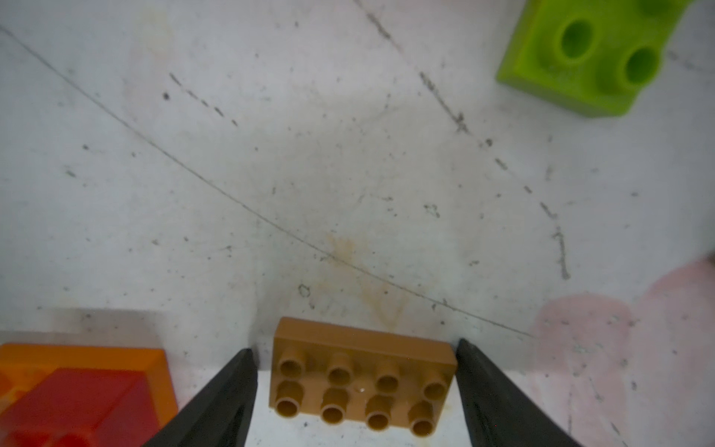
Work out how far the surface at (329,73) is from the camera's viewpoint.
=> The camera is 7.0 cm from the surface at (329,73).
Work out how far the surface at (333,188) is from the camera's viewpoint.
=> The camera is 7.9 cm from the surface at (333,188).
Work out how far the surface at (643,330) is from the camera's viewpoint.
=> The camera is 9.2 cm from the surface at (643,330).
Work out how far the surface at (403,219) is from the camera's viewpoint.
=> The camera is 8.1 cm from the surface at (403,219).
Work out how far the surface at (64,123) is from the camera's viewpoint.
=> The camera is 7.5 cm from the surface at (64,123).
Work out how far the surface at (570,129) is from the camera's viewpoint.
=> The camera is 7.3 cm from the surface at (570,129).
